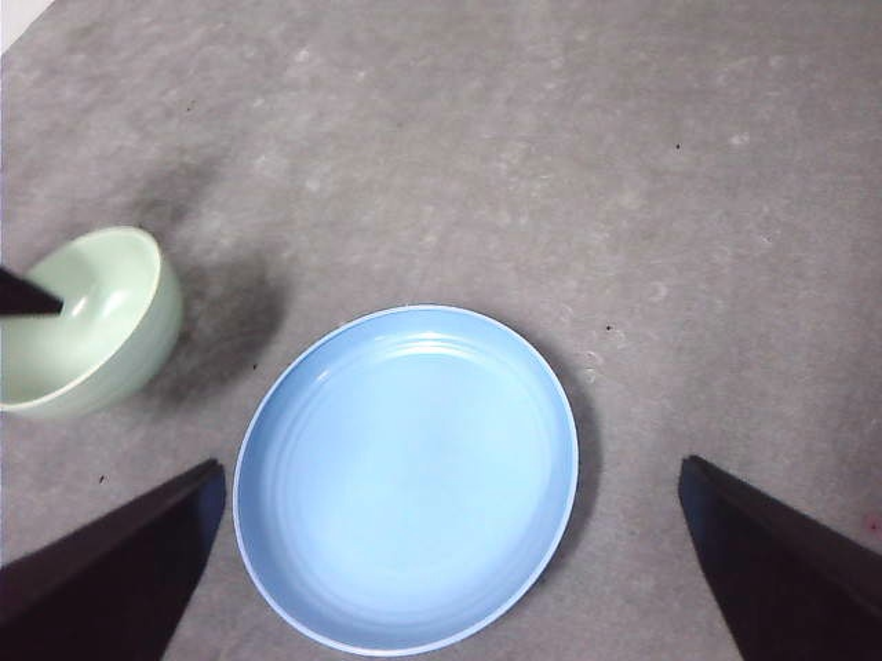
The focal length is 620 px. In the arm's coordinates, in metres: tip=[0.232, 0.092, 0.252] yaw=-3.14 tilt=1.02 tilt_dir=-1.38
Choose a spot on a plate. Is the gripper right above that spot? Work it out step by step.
Plate: pixel (407, 477)
Where the gripper would land: (581, 654)
Offset right in the picture ≈ -0.091 m
Offset up in the picture ≈ 0.094 m
Picture right, in the arm's axes = (cos(yaw), sin(yaw)) = (cos(-3.14), sin(-3.14)) = (-1.000, -0.002)
Picture up, in the arm's axes = (-sin(yaw), cos(yaw)) = (0.002, -1.000)
Move = offset right * picture right + offset up * picture up = -0.091 * (-1.000, -0.002) + 0.094 * (0.002, -1.000) = (0.091, -0.094) m
Goal = tip + move = (0.232, 0.092) + (0.091, -0.094) = (0.323, -0.002) m
Distance to move = sqrt(0.091^2 + (-0.094)^2) = 0.131 m
Lined up (within 0.02 m)? 0.131 >= 0.02, so no
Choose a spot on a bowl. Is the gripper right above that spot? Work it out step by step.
Bowl: pixel (91, 324)
Where the gripper would land: (581, 654)
Offset right in the picture ≈ -0.304 m
Offset up in the picture ≈ 0.201 m
Picture right, in the arm's axes = (cos(yaw), sin(yaw)) = (cos(-3.14), sin(-3.14)) = (-1.000, -0.002)
Picture up, in the arm's axes = (-sin(yaw), cos(yaw)) = (0.002, -1.000)
Move = offset right * picture right + offset up * picture up = -0.304 * (-1.000, -0.002) + 0.201 * (0.002, -1.000) = (0.304, -0.200) m
Goal = tip + move = (0.232, 0.092) + (0.304, -0.200) = (0.536, -0.108) m
Distance to move = sqrt(0.304^2 + (-0.200)^2) = 0.364 m
Lined up (within 0.02 m)? 0.364 >= 0.02, so no
